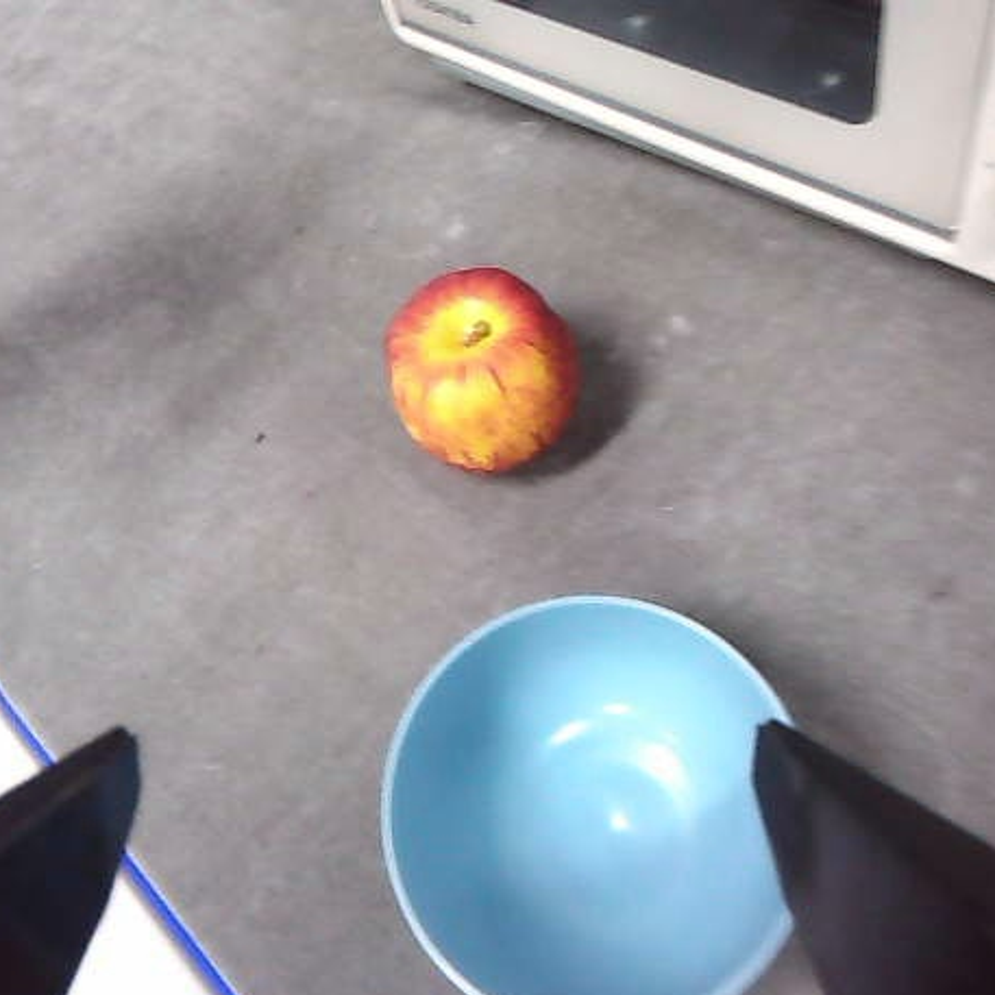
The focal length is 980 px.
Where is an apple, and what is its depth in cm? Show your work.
Pixel: (480, 353)
Endpoints: (409, 299), (551, 441)
Size in the image = sqrt((551 - 409)**2 + (441 - 299)**2) = 201 px
Actual size ~ 7.6 cm
Distance = focal length * actual size / size in the image = 980 * 7.6 / 201 = 37.1 cm
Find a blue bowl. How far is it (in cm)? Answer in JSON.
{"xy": [582, 858], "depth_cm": 31.2}
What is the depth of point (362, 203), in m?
0.492
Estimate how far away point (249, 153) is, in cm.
53.6
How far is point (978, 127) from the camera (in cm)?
30.1
